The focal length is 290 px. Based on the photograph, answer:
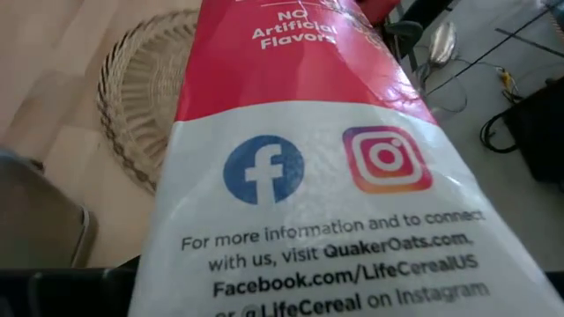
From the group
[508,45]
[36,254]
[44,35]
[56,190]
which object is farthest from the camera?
[508,45]

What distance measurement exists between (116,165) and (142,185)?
41 millimetres

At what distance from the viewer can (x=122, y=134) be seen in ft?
1.215

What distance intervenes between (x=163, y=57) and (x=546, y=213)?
2.437m

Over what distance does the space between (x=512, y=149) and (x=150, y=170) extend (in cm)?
240.4

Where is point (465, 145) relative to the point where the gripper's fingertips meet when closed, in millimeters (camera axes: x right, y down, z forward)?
(1224, -118, 1789)

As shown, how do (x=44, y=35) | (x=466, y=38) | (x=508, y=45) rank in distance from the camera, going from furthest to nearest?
(x=508, y=45) > (x=466, y=38) > (x=44, y=35)

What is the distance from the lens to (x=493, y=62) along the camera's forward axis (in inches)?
100.48

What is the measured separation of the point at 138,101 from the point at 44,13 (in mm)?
195

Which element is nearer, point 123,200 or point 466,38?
point 123,200

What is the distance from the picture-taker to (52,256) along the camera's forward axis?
228 millimetres

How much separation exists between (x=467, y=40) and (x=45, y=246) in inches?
109.88

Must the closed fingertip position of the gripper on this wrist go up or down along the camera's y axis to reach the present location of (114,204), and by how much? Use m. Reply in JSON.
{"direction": "down", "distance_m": 0.033}

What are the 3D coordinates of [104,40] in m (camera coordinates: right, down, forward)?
(-0.261, -0.178, 0.425)

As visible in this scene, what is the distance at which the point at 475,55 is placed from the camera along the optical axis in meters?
2.467

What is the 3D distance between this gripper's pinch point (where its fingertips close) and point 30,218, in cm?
19.7

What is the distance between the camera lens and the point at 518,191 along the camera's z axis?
1.867 meters

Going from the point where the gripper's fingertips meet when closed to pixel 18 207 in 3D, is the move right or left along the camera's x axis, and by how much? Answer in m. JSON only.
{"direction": "left", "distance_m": 0.174}

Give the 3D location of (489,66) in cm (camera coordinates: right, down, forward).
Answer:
(182.9, -82.2, 248.6)

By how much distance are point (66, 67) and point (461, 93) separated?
8.061ft

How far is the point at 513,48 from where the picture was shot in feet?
9.174

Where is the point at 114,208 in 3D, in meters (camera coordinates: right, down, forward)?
(-0.192, 0.055, 0.333)

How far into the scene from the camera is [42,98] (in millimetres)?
359

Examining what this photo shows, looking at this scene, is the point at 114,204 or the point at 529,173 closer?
the point at 114,204

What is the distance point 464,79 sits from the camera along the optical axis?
226.6cm

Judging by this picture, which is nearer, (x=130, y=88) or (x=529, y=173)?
(x=130, y=88)

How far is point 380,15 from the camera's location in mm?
650
